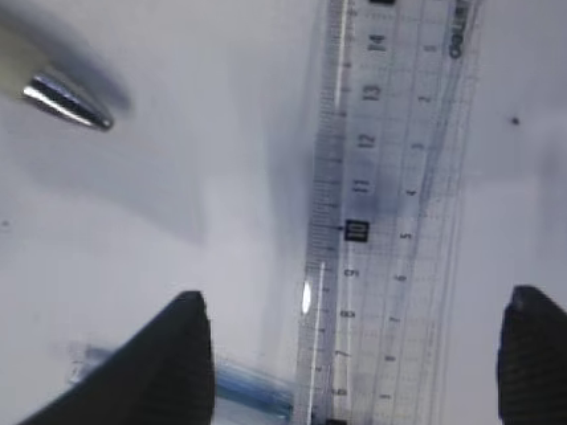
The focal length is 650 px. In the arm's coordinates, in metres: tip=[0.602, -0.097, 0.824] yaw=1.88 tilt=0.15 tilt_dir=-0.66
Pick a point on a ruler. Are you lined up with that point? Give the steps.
Ruler: pixel (388, 197)
Going straight down, the gripper lands at: (363, 231)
Error right in the image ≈ 0.006 m
Error up in the image ≈ 0.008 m
Image right, in the arm's axes = (cos(yaw), sin(yaw)) = (cos(1.88), sin(1.88)) = (-0.304, 0.953)
Image up, in the arm's axes = (-sin(yaw), cos(yaw)) = (-0.953, -0.304)
Move = error right · image right + error up · image up = 0.006 · (-0.304, 0.953) + 0.008 · (-0.953, -0.304) = (-0.009, 0.003) m
New position = tip + move = (0.602, -0.097) + (-0.009, 0.003) = (0.593, -0.094) m
Distance to move = √((-0.009)² + 0.003²) = 0.009 m
Lined up (within 0.02 m)? 0.009 < 0.02, so yes
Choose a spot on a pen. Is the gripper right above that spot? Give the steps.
Pen: pixel (251, 415)
Going straight down, the gripper lands at: (363, 231)
Error right in the image ≈ -0.026 m
Error up in the image ≈ -0.048 m
Image right, in the arm's axes = (cos(yaw), sin(yaw)) = (cos(1.88), sin(1.88)) = (-0.304, 0.953)
Image up, in the arm's axes = (-sin(yaw), cos(yaw)) = (-0.953, -0.304)
Move = error right · image right + error up · image up = -0.026 · (-0.304, 0.953) + (-0.048) · (-0.953, -0.304) = (0.054, -0.010) m
New position = tip + move = (0.602, -0.097) + (0.054, -0.010) = (0.656, -0.107) m
Distance to move = √(0.054² + (-0.010)²) = 0.055 m
Lined up (within 0.02 m)? 0.055 ≥ 0.02, so no
